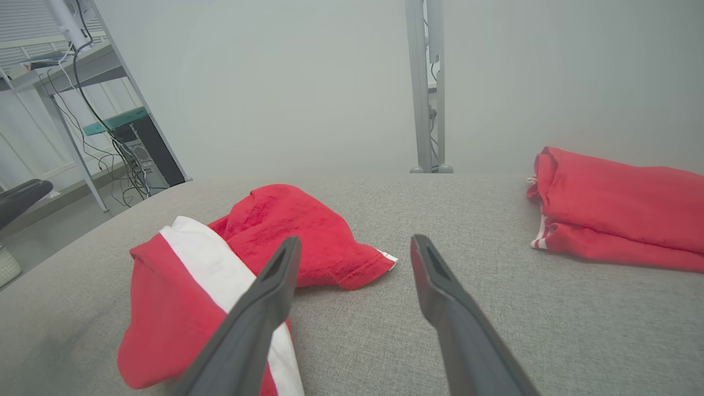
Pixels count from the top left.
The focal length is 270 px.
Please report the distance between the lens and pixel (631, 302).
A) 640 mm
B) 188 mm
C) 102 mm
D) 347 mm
B
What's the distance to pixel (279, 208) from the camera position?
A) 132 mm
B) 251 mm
B
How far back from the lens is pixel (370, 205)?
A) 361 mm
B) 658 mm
A
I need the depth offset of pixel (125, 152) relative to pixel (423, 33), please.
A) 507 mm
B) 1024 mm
B
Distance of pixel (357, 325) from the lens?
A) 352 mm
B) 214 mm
B
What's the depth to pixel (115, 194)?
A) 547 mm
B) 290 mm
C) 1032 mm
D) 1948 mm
D
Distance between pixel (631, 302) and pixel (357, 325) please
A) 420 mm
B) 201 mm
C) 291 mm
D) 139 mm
B
